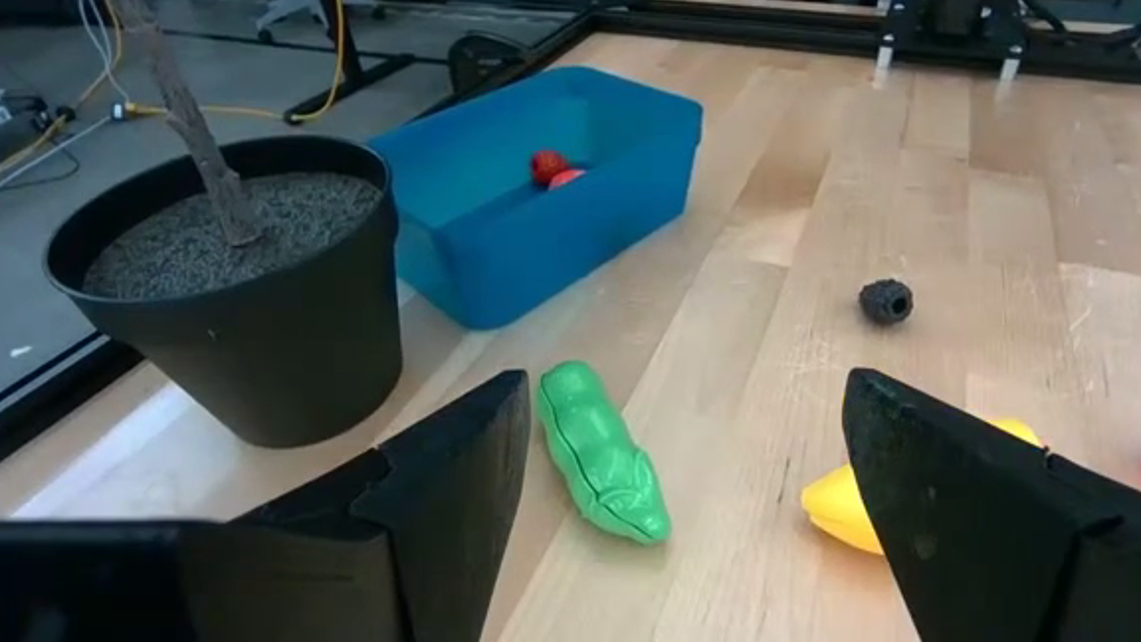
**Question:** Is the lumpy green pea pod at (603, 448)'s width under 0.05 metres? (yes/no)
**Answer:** Yes.

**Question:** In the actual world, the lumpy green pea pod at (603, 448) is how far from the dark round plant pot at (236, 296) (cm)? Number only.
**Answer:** 13.3

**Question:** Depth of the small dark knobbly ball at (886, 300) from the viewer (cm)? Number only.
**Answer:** 31.2

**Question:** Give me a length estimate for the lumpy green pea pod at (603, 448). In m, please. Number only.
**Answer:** 0.079

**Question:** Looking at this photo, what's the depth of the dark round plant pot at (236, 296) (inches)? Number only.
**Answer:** 8.1

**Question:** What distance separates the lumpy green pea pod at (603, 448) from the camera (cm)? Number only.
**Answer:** 23.4

